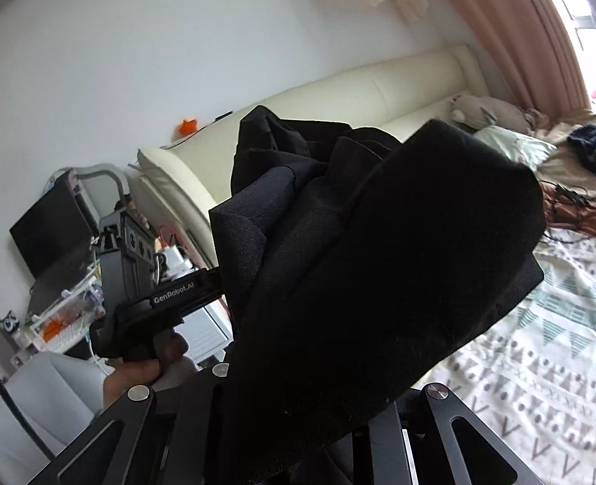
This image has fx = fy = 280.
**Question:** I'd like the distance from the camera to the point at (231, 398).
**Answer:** 7.4 centimetres

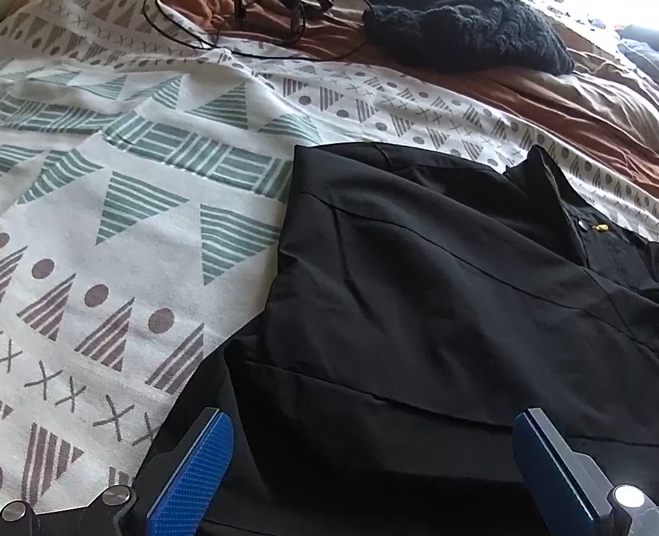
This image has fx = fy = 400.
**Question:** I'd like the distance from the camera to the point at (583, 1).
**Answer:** 141.7 centimetres

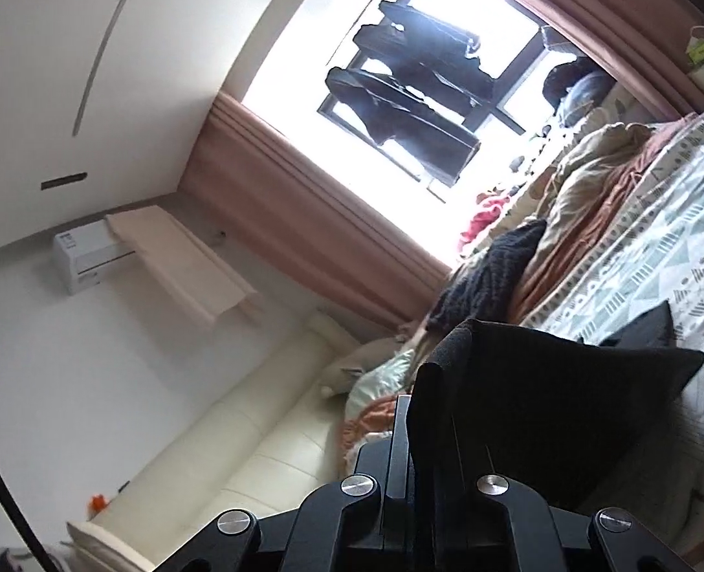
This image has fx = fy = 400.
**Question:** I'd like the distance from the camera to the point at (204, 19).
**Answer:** 147.9 centimetres

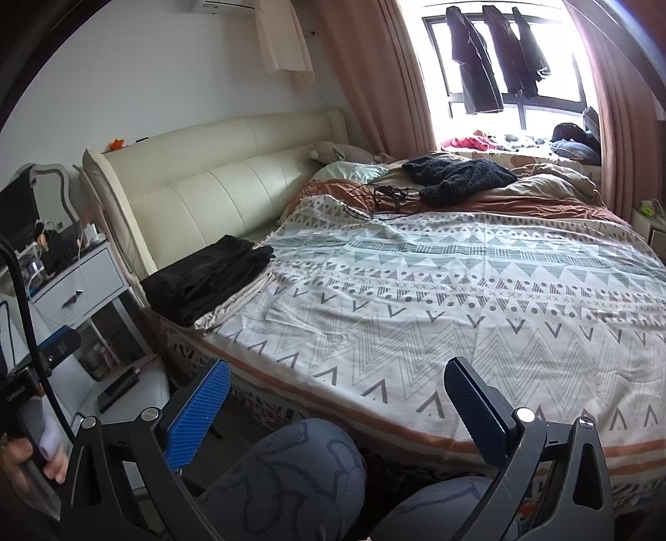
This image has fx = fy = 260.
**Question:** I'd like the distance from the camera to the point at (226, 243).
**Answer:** 75.9 centimetres

